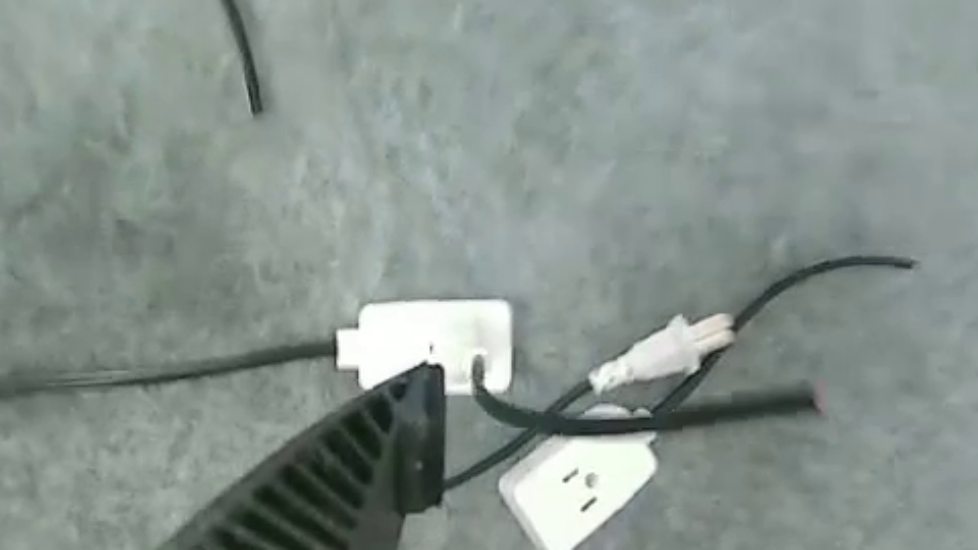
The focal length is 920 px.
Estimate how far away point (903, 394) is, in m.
0.370
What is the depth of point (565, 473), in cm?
30.8
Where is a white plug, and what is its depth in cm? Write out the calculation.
Location: (565, 491)
Edge pixels: (522, 526), (627, 436)
Size in the image = √((627 − 522)² + (526 − 436)²) = 138 px
Real size ≈ 4.7 cm
Depth = focal length × real size ÷ size in the image = 920 × 4.7 ÷ 138 = 31.3 cm
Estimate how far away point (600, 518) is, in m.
0.311
